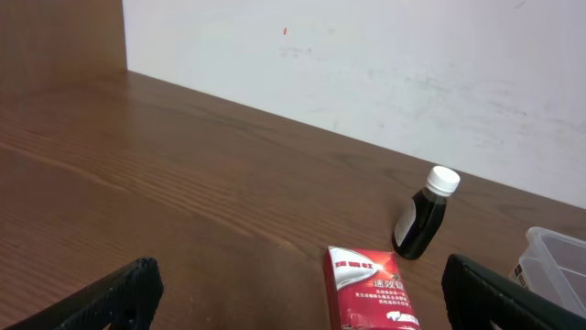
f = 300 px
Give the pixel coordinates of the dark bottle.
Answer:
(423, 220)
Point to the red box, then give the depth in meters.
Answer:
(372, 289), 0.258 meters
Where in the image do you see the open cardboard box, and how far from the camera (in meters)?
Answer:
The camera can't see the open cardboard box from here.
